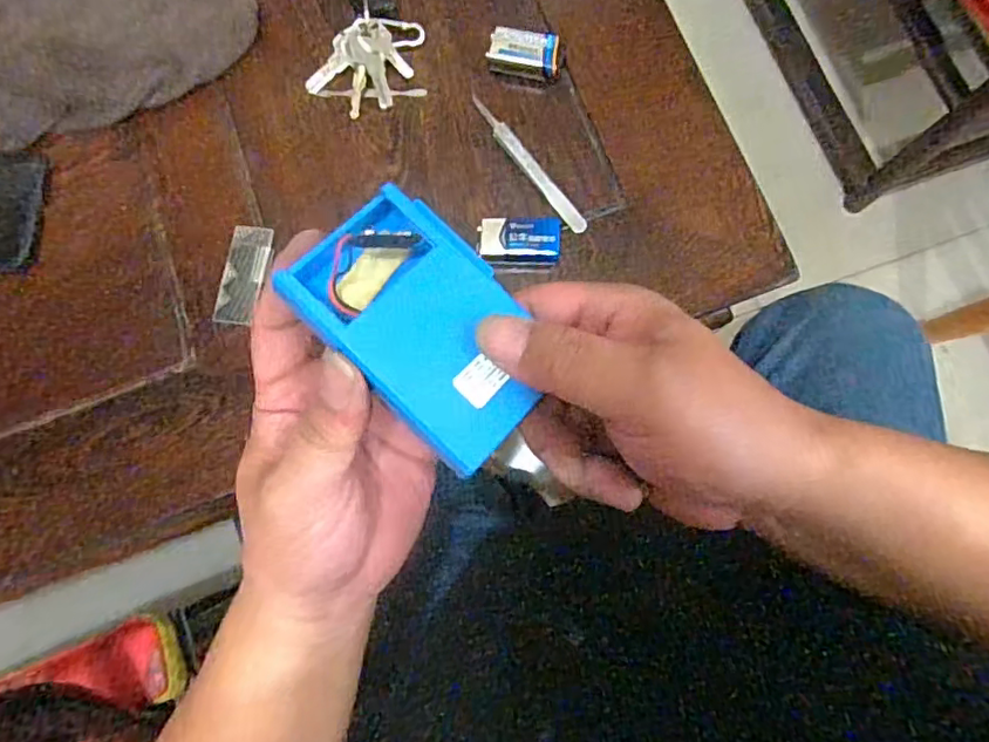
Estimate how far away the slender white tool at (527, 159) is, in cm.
41.0
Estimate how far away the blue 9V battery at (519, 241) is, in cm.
38.7
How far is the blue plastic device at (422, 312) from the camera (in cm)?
25.6
